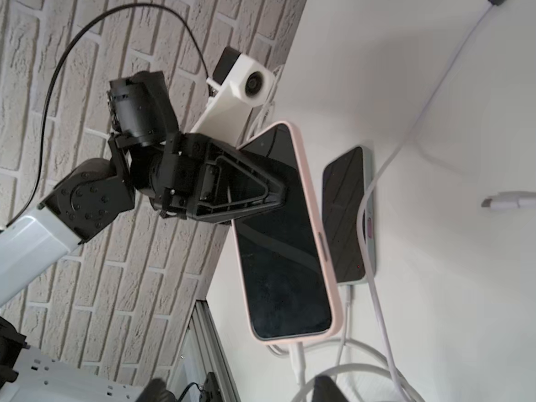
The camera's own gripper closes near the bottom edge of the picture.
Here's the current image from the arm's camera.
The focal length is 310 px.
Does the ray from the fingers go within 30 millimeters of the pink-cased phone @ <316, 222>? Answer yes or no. No
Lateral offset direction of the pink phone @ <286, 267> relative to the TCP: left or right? right
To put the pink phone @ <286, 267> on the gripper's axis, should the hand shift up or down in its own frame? down
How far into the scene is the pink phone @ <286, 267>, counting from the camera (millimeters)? 213
